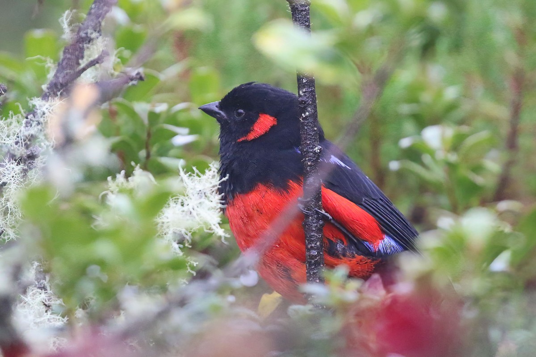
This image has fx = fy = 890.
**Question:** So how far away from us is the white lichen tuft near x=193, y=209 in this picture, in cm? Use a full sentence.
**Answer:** The camera is separated from the white lichen tuft near x=193, y=209 by 39.1 cm.

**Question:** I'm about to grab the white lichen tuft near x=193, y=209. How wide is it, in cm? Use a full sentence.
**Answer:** The breadth of the white lichen tuft near x=193, y=209 is about 2.9 cm.

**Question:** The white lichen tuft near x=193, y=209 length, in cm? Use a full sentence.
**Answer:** Judging from the image, the white lichen tuft near x=193, y=209 is about 4.1 cm long.

